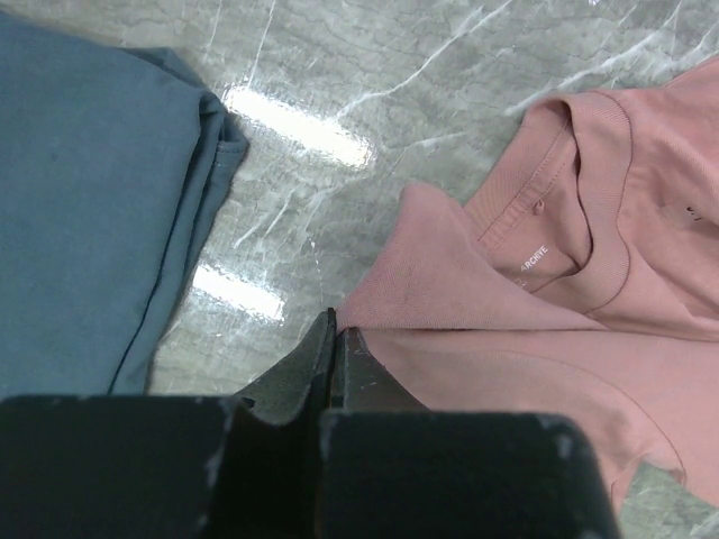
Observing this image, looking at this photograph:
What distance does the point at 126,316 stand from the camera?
0.21m

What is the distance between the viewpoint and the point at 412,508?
29 mm

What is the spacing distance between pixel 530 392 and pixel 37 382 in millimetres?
231

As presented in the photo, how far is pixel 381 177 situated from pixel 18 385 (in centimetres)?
19.9

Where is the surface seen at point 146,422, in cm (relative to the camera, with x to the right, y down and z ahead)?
(-1.6, 1.1, 3.3)

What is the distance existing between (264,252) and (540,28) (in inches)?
6.80

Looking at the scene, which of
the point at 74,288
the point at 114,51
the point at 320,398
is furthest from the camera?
the point at 74,288

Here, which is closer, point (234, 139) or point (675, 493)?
point (234, 139)

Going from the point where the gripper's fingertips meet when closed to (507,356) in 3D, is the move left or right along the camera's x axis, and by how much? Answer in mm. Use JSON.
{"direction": "right", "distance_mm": 73}

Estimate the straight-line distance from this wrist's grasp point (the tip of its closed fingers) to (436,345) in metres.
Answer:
0.06

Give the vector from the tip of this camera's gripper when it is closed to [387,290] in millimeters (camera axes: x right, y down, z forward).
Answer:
(17, -11, 24)

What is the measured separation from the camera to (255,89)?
208 millimetres

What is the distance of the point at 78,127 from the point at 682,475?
0.33 metres

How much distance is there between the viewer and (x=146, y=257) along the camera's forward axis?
0.657ft

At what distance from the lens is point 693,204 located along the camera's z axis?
208mm

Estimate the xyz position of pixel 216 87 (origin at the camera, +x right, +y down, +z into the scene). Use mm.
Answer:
(-67, -88, 208)

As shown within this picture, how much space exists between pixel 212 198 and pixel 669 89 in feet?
0.74

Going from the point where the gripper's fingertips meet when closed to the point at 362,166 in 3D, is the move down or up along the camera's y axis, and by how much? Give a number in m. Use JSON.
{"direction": "up", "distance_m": 0.070}

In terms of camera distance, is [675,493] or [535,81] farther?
[675,493]

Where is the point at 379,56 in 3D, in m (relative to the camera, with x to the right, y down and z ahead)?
(0.010, -0.103, 0.208)

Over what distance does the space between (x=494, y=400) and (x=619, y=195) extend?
0.388 feet

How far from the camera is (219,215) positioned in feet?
0.72

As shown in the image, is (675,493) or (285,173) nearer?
(285,173)

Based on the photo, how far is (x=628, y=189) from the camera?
216 millimetres

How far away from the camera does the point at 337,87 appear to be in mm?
210

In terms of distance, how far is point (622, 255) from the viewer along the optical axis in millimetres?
214

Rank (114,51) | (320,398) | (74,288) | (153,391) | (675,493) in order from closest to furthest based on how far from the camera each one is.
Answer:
(320,398) < (114,51) < (74,288) < (153,391) < (675,493)
